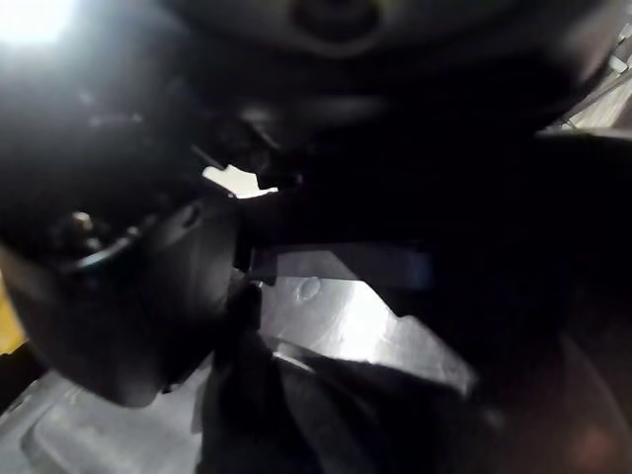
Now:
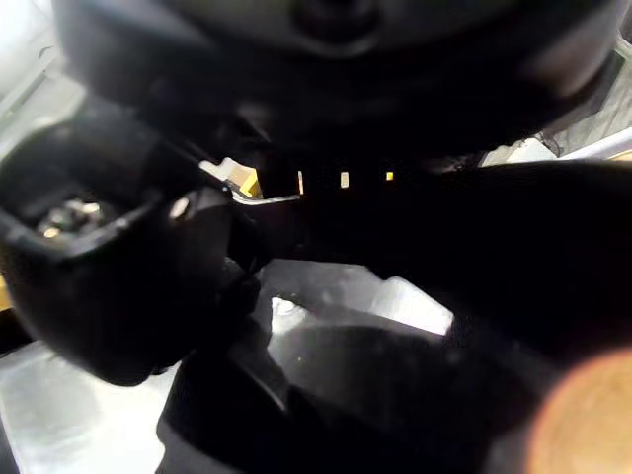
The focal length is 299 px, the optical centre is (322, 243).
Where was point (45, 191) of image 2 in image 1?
moved
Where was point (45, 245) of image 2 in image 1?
moved
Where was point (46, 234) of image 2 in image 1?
moved
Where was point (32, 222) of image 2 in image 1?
moved
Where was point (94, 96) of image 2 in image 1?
moved
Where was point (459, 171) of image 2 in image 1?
on the gripper
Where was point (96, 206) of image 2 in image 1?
moved
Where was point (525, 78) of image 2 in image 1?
on the gripper
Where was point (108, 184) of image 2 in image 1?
on the gripper
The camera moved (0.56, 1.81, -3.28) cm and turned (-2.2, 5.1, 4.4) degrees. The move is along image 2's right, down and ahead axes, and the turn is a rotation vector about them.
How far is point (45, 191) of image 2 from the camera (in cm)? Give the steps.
Same point in image 1: it moved, so can't triangulate
Depth by eye ≈ 6.6 cm
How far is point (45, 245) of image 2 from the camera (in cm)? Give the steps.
Same point in image 1: it moved, so can't triangulate
Depth by eye ≈ 6.2 cm
